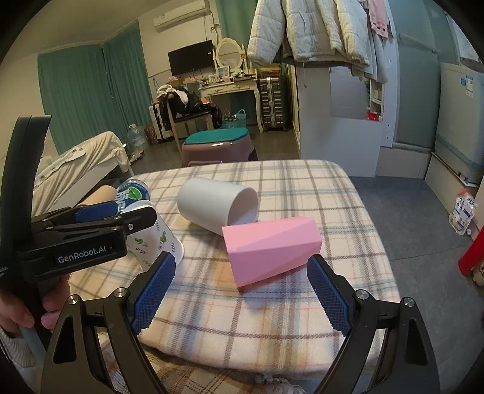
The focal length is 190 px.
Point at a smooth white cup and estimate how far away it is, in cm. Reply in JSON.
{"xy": [218, 206], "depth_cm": 21.4}
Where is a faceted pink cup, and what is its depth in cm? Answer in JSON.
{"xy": [272, 248], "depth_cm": 16.4}
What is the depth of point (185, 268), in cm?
22.1
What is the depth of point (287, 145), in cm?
183.0
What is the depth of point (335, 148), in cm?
110.4
